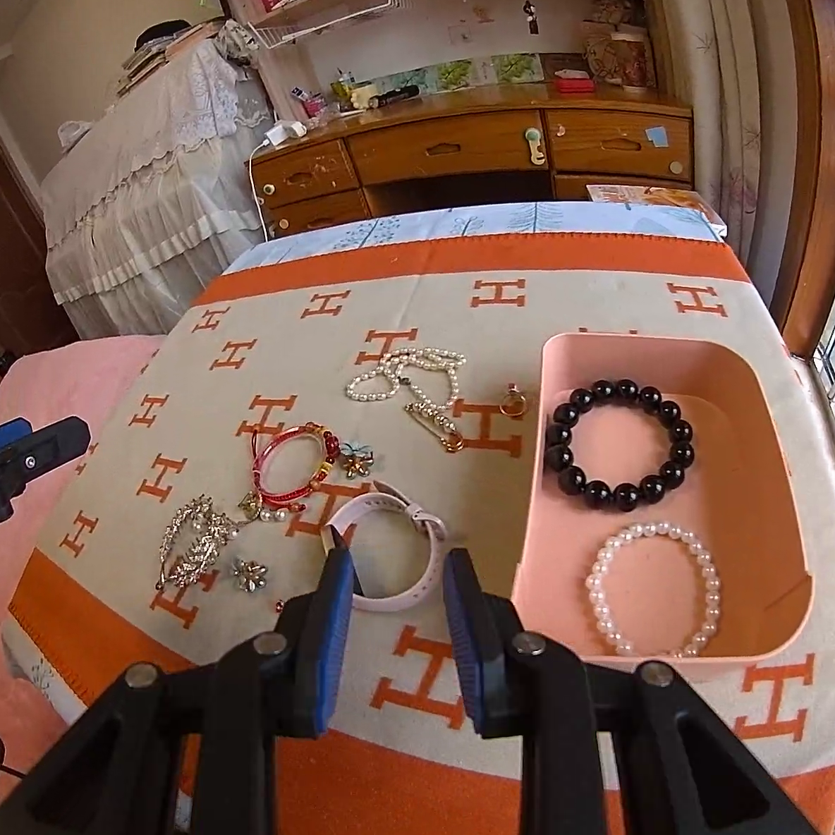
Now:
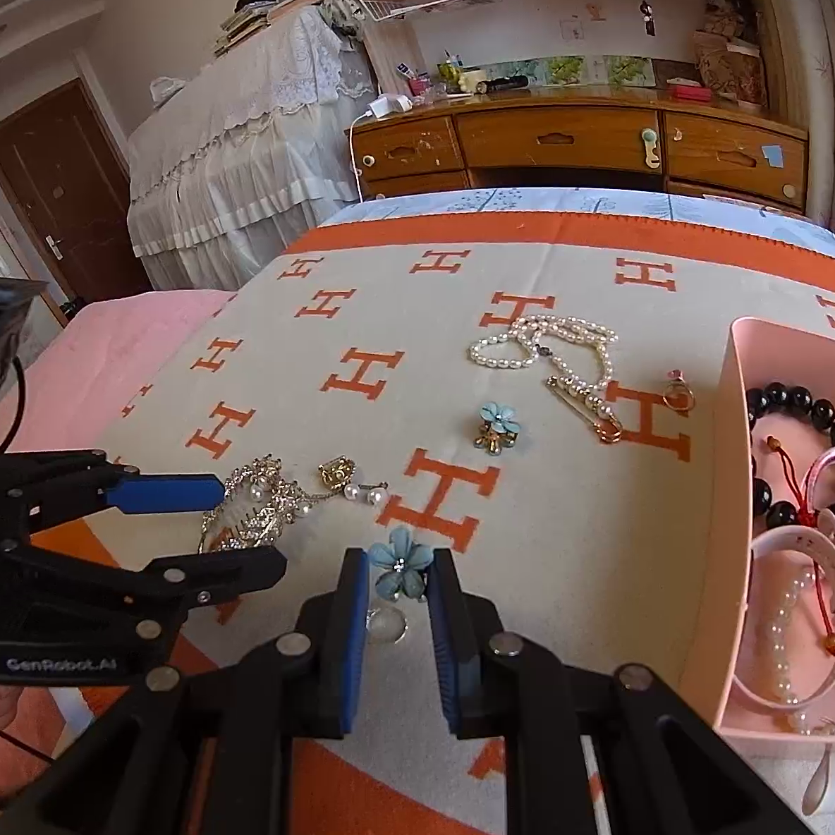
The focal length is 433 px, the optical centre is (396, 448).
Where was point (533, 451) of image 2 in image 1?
[393, 467]
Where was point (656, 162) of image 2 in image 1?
[542, 159]
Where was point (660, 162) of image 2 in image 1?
[545, 158]
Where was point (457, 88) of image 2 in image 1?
[350, 105]
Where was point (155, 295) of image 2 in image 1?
[82, 344]
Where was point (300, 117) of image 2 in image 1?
[201, 153]
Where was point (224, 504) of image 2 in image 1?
[174, 538]
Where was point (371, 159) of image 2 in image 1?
[271, 187]
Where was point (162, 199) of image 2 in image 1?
[78, 244]
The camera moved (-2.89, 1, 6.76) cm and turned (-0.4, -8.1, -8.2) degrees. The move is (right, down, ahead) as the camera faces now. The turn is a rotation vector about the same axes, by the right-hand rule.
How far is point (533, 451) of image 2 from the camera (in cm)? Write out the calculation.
In image 1: (393, 467)
Lens distortion: small
Without the rotation = (393, 467) rotated by (0.4, 8.1, 8.2) degrees = (452, 468)
Disparity in x = 452 − 533 = -81 px
Pixels from centre = 452 − 396 = 56 px
Depth = (focal length × move right − pixels from centre × move ahead) ÷ disparity = (433 × (-2.89) − 56 × 6.76) ÷ (-81) = (-1251.37 − 378.56) ÷ (-81) = -1629.93 ÷ (-81) = 20.1 cm
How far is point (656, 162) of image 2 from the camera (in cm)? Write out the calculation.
In image 1: (542, 159)
Lens distortion: too large to triangulate
Depth by eye ≈ 63.6 cm
